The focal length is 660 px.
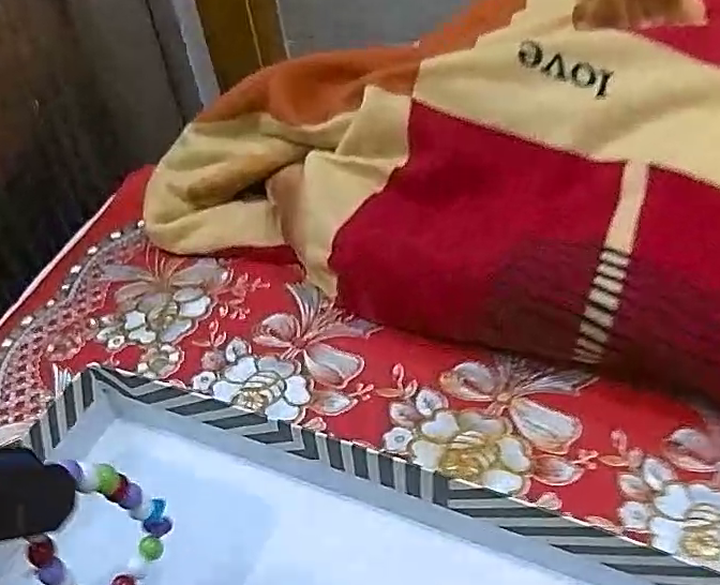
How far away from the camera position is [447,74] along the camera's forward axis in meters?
0.361

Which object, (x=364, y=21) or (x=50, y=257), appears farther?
(x=364, y=21)

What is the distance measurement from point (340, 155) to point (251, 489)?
0.194 metres

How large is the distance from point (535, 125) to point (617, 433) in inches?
6.79

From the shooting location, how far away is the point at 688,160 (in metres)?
0.309

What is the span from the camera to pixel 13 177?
1.698 feet

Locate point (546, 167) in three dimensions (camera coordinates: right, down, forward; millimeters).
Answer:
(96, -70, 339)

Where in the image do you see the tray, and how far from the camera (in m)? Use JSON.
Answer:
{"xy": [475, 495], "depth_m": 0.222}

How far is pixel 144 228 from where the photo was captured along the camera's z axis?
41.8cm

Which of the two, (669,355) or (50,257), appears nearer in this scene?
(669,355)

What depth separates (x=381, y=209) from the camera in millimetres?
344

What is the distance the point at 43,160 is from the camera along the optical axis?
0.544 meters

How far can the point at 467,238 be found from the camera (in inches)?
12.50

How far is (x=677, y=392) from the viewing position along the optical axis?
0.283m

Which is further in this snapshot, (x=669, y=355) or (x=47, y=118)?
(x=47, y=118)

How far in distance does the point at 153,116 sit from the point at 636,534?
23.47 inches

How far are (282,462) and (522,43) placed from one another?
0.879ft

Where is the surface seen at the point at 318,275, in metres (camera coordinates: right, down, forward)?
(-0.022, -0.009, 0.353)
